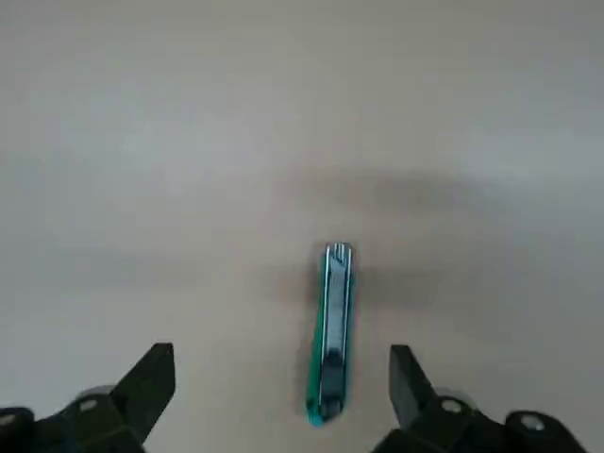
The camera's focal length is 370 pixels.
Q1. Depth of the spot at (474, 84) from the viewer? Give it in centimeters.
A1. 30.2 centimeters

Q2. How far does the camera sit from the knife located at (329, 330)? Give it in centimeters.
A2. 32.4 centimeters

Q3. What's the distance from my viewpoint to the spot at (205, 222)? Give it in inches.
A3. 12.7 inches

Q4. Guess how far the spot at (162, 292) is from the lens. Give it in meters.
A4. 0.332 meters

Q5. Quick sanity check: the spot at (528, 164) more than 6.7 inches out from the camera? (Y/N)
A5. Y

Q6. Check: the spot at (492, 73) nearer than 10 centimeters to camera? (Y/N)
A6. N

